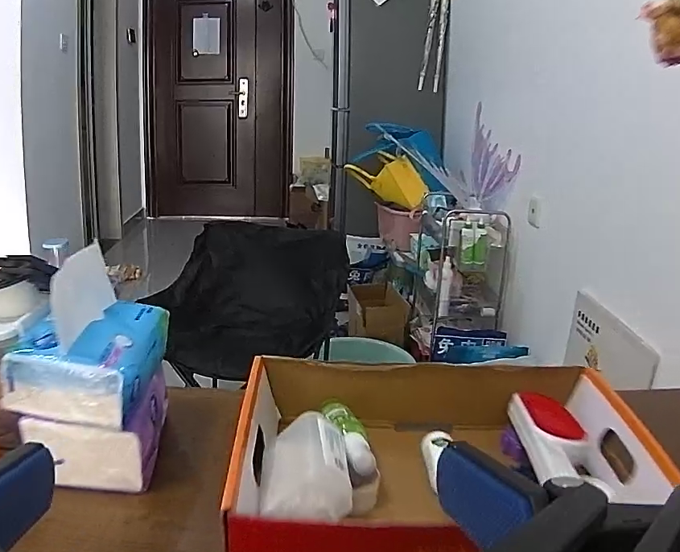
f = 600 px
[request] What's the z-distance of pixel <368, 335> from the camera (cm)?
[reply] About 229.5 cm from the camera.
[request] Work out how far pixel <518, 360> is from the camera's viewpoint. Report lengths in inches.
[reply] Pixel <518, 360> sits about 71.0 in away.
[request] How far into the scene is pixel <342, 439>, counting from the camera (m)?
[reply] Looks like 0.441 m.
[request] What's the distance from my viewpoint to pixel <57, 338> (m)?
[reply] I'd estimate 0.425 m.
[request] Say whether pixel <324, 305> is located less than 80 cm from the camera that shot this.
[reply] No.
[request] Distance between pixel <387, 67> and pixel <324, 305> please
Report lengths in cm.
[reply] Looks like 169.3 cm.
